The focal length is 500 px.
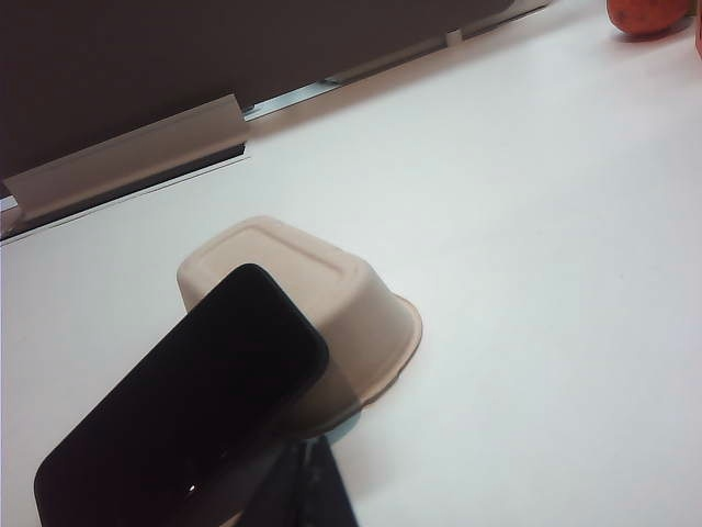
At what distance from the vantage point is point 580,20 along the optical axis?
662mm

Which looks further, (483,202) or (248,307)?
(483,202)

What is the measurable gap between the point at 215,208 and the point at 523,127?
330 millimetres

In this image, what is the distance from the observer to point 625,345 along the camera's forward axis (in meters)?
0.248

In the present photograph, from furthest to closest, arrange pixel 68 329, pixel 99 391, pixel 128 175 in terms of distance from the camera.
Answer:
pixel 128 175 > pixel 68 329 > pixel 99 391

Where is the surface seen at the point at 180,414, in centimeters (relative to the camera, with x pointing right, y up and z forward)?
(-8.5, -7.4, 24.2)

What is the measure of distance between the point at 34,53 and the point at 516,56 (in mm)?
630

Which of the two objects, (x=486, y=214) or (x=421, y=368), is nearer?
(x=421, y=368)

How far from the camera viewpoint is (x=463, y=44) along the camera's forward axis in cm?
74.7

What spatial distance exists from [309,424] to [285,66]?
59.1 centimetres

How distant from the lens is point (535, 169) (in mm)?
404

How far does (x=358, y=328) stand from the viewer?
26.7 cm

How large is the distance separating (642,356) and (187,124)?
0.660 meters

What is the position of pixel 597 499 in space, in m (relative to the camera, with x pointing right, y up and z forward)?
(0.094, -0.093, 0.197)

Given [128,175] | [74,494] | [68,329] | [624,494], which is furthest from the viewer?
[128,175]

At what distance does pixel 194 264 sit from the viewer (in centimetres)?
35.0

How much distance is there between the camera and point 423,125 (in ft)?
1.807

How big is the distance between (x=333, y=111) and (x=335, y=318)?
0.495m

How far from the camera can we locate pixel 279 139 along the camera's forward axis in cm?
66.8

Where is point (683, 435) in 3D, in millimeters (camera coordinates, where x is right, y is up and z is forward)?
(134, -71, 205)

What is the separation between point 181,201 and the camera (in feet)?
1.971

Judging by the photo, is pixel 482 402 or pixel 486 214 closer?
pixel 482 402

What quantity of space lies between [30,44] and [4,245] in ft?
0.883
